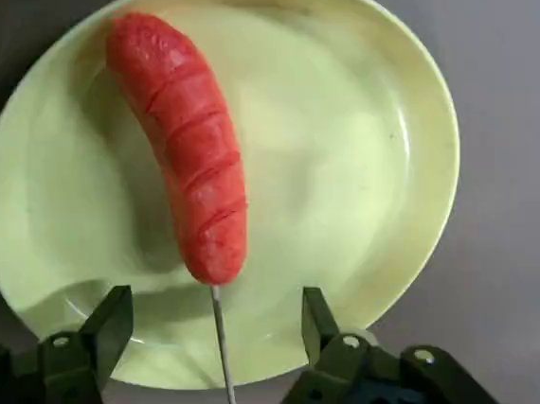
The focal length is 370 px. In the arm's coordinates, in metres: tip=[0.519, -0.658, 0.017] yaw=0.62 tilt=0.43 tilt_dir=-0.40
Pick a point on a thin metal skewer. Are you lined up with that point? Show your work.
Thin metal skewer: at (220, 338)
Spot straight below the gripper: (219, 301)
Error right in the image ≈ -0.001 m
Error up in the image ≈ -0.019 m
Image right, in the arm's axes = (cos(yaw), sin(yaw)) = (cos(0.62), sin(0.62)) = (0.814, 0.581)
Image up, in the arm's axes = (-sin(yaw), cos(yaw)) = (-0.581, 0.814)
Move = error right × image right + error up × image up = -0.001 × (0.814, 0.581) + (-0.019) × (-0.581, 0.814) = (0.010, -0.016) m
Goal = tip + move = (0.519, -0.658) + (0.010, -0.016) = (0.529, -0.674) m
Length of the move = √(0.010² + (-0.016)²) = 0.019 m
Lined up (within 0.02 m)? 0.019 < 0.02, so yes
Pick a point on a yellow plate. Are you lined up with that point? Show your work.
Yellow plate: at (331, 157)
Spot straight below the gripper: (219, 301)
Error right in the image ≈ 0.054 m
Error up in the image ≈ 0.052 m
Image right, in the arm's axes = (cos(yaw), sin(yaw)) = (cos(0.62), sin(0.62)) = (0.814, 0.581)
Image up, in the arm's axes = (-sin(yaw), cos(yaw)) = (-0.581, 0.814)
Move = error right × image right + error up × image up = 0.054 × (0.814, 0.581) + 0.052 × (-0.581, 0.814) = (0.014, 0.074) m
Goal = tip + move = (0.519, -0.658) + (0.014, 0.074) = (0.533, -0.584) m
Length of the move = √(0.014² + 0.074²) = 0.075 m
Lined up (within 0.02 m)? 0.075 ≥ 0.02, so no
